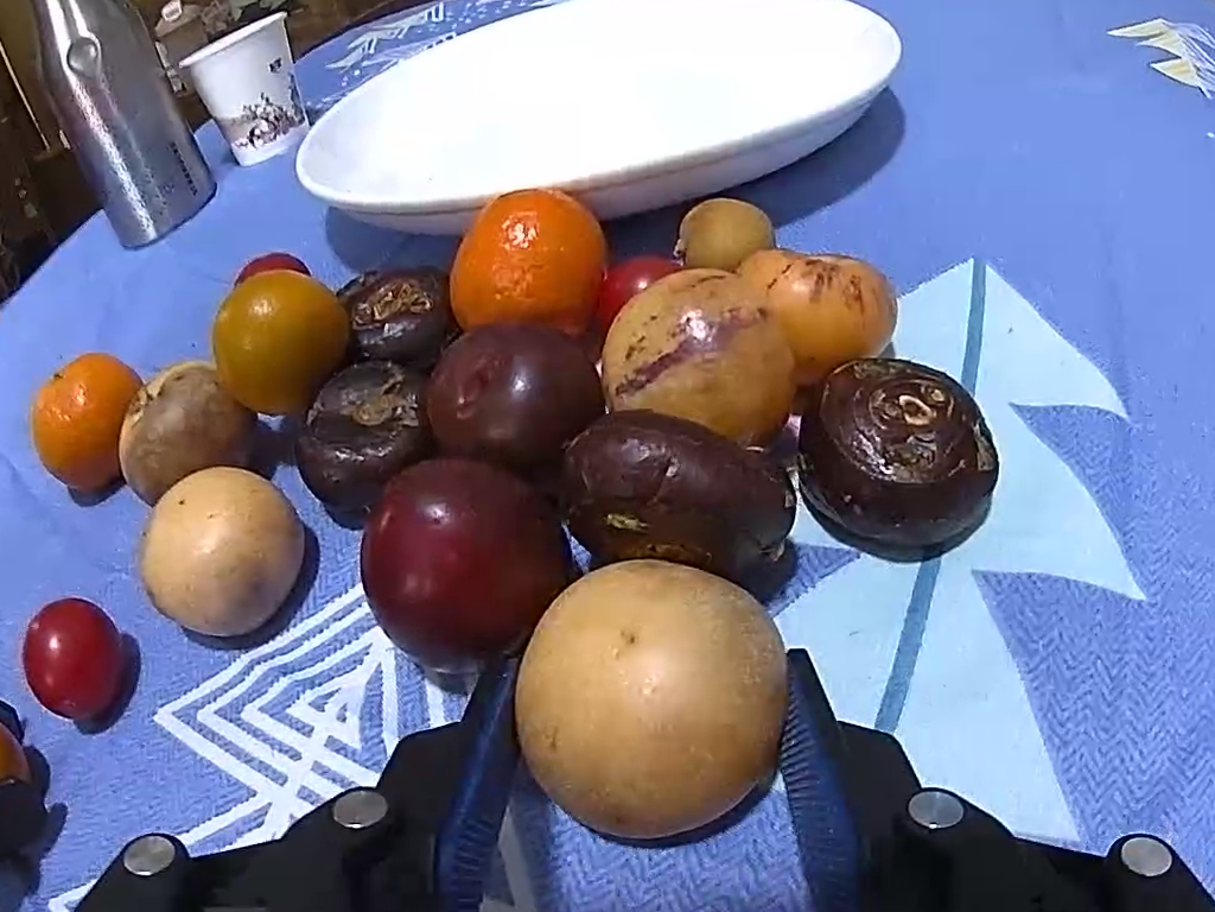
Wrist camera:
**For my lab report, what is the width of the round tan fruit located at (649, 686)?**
Approx. 41 millimetres

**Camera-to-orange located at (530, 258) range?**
Approx. 169 millimetres

